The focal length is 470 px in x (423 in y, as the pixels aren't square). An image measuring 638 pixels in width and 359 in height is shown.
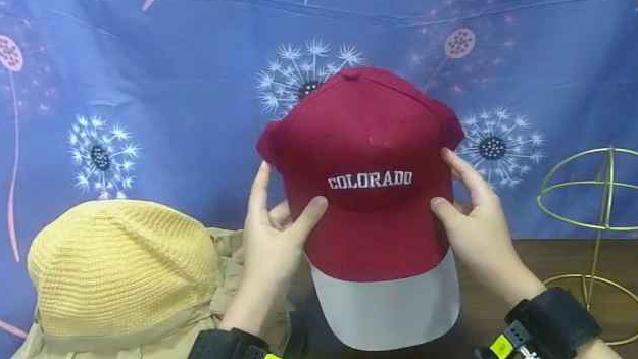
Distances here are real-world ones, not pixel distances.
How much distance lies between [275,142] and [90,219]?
0.646 ft

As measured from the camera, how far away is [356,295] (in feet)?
1.784

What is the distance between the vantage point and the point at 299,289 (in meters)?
0.703

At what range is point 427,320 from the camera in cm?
51.9

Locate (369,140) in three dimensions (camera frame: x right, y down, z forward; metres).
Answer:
(0.045, -0.037, 0.415)

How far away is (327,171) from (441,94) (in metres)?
0.312

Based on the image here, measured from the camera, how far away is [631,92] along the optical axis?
0.629m

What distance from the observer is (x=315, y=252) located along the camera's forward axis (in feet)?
1.556

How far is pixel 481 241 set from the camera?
40.0 centimetres

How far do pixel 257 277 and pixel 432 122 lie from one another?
0.730ft

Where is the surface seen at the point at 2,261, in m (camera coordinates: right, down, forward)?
(-0.374, 0.111, 0.607)

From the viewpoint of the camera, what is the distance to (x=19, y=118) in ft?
1.939

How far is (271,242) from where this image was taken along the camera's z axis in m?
0.443

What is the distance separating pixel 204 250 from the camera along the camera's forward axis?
0.550 m

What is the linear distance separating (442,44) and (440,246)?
31.6cm

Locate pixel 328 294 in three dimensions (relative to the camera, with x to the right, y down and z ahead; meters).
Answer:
(0.012, 0.152, 0.560)

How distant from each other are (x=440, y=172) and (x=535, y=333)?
0.189m

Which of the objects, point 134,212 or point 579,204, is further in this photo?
point 579,204

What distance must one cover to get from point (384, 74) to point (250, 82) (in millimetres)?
311
